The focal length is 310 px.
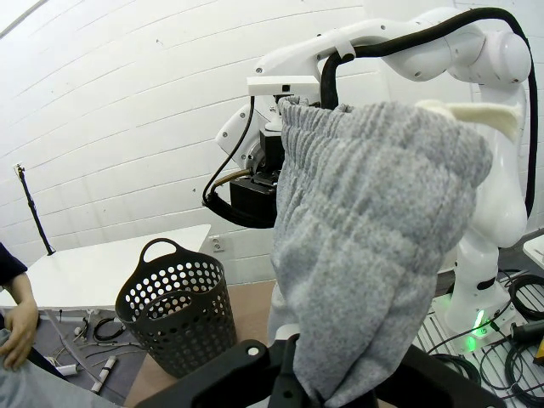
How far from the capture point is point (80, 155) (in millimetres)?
1647

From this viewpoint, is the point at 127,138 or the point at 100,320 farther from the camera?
the point at 100,320

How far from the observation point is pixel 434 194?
6.2 centimetres

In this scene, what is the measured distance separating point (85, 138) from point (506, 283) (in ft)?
7.139

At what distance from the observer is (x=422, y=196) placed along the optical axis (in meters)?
0.063

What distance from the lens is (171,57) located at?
1474 mm

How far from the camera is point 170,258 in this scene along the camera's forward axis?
2.218 feet

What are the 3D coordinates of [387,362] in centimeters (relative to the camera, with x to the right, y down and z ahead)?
(3.0, 4.1, 7.0)

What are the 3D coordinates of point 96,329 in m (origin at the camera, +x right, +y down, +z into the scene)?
(-1.327, 0.917, 1.925)

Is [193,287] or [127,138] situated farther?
[127,138]

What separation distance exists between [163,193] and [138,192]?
0.163 m

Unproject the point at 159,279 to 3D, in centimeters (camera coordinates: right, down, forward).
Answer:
(-26.3, 16.7, 67.0)

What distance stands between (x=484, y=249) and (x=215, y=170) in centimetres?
139.2

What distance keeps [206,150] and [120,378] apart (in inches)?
58.63

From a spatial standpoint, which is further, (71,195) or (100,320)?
(100,320)

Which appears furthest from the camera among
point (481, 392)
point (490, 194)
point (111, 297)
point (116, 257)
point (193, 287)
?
point (116, 257)

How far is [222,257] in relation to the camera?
1847mm

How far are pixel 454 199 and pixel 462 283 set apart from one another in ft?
2.389

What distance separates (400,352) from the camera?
0.069m

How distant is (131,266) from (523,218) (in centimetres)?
123.9

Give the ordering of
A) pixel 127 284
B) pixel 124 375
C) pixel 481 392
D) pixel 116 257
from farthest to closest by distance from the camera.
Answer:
pixel 124 375, pixel 116 257, pixel 127 284, pixel 481 392

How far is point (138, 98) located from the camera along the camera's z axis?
1.546 m

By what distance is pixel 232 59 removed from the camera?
1.487m
